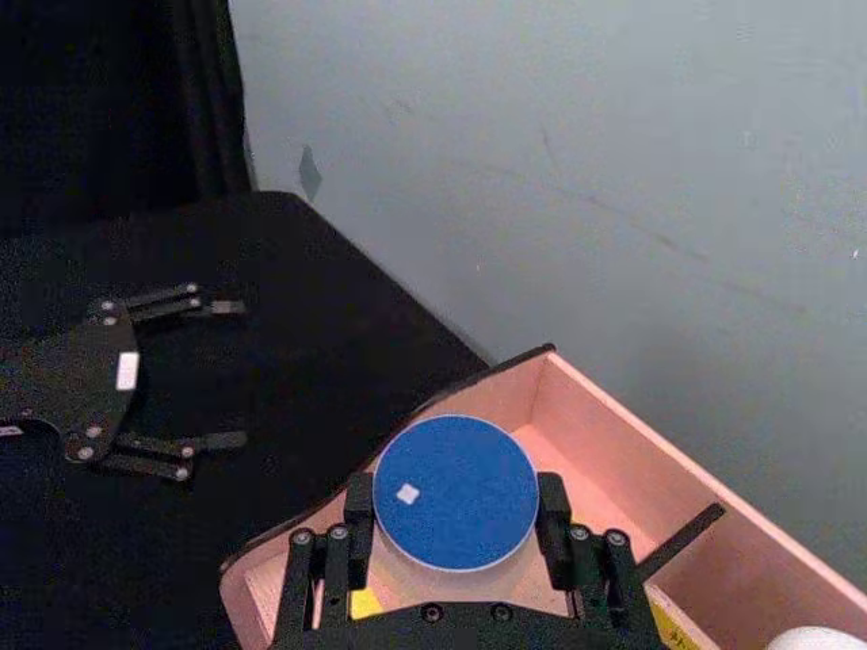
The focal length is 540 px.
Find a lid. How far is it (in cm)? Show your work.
Location: (455, 490)
Endpoints: (373, 493), (538, 493)
Apparent span = 538 - 373 = 165 px
True span ≈ 4.7 cm
Depth = focal length · true span / apparent span = 540 · 4.7 / 165 = 15.4 cm
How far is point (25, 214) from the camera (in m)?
0.73
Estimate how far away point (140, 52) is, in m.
0.71
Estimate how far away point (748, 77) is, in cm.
24.4
